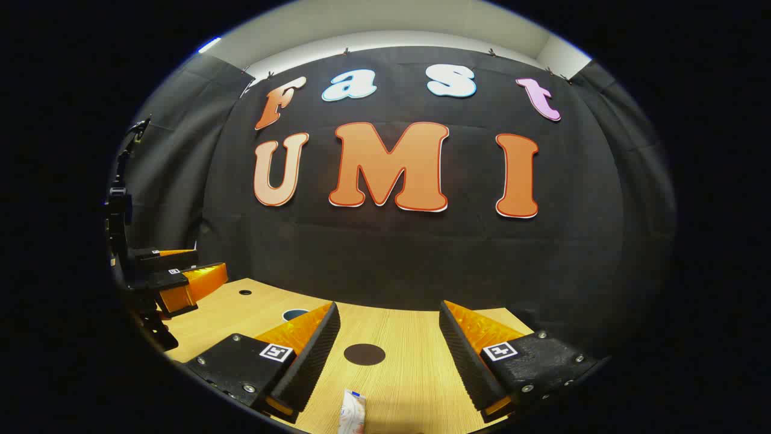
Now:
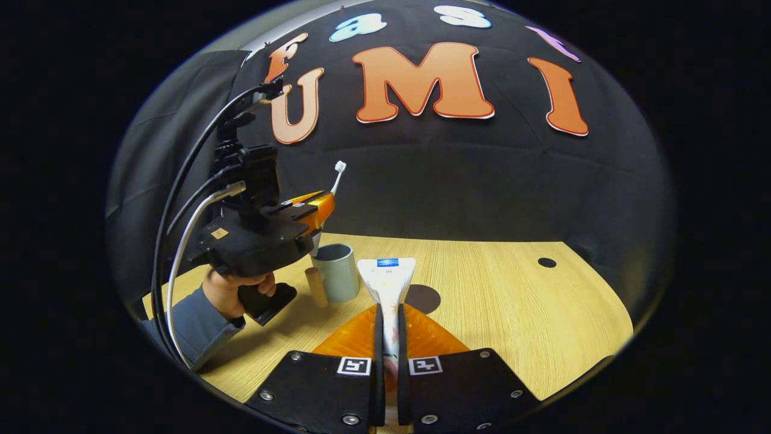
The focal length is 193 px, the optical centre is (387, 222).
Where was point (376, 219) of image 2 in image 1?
[337, 288]
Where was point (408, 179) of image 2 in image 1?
[366, 259]
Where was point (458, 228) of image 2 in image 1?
[407, 300]
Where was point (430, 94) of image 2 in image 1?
[394, 184]
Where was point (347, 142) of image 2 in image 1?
[318, 218]
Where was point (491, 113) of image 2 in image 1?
[444, 206]
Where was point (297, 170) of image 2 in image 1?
[272, 234]
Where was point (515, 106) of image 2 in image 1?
[468, 197]
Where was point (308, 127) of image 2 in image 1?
[286, 195]
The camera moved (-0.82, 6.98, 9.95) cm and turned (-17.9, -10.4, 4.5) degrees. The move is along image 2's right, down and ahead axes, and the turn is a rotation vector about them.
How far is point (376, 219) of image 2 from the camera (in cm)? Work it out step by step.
Match in image 1: (337, 288)
Lens distortion: too large to triangulate
Depth by eye ≈ 58.5 cm
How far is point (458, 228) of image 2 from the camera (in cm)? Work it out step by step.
Match in image 1: (407, 300)
Lens distortion: too large to triangulate
Depth by eye ≈ 51.2 cm
